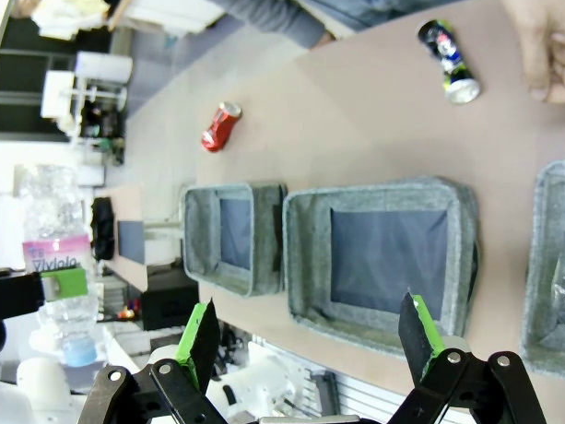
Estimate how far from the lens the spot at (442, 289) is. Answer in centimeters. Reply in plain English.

It's roughly 42.0 centimetres from the lens.

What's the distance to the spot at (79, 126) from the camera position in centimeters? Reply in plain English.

428.4 centimetres.

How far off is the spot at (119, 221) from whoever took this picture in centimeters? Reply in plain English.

The camera is 205.9 centimetres from the spot at (119, 221).

